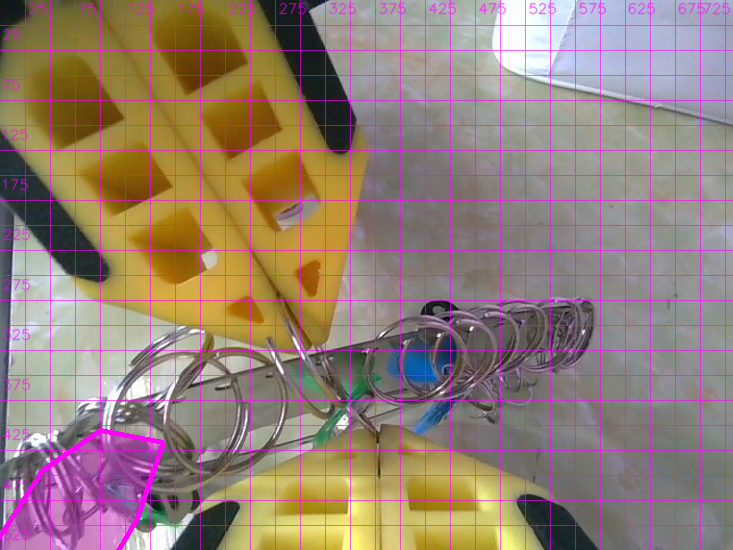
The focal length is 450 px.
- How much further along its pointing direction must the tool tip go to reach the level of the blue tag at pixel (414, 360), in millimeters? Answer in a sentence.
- Moving straight along its axis, the tool tip reaches the level of the blue tag at pixel (414, 360) after 25 millimeters.
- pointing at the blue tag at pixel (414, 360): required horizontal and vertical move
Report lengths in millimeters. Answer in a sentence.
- To line the gripper up with the blue tag at pixel (414, 360), it should move 10 millimeters right and 5 millimeters up.
